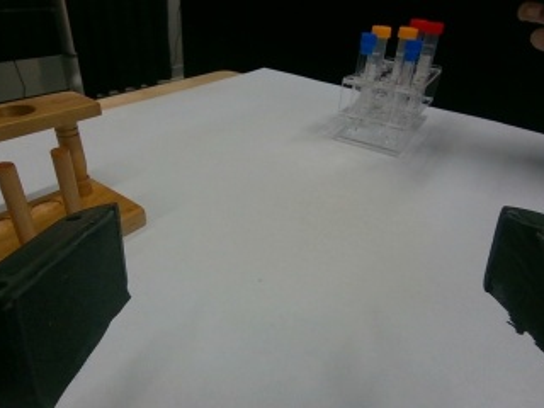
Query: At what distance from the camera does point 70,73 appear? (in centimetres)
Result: 162.8 centimetres
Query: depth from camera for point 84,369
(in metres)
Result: 0.174 metres
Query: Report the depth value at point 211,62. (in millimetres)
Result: 1494 millimetres
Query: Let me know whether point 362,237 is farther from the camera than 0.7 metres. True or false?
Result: False
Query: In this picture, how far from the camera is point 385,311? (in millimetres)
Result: 221 millimetres
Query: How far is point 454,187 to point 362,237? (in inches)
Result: 5.5 inches
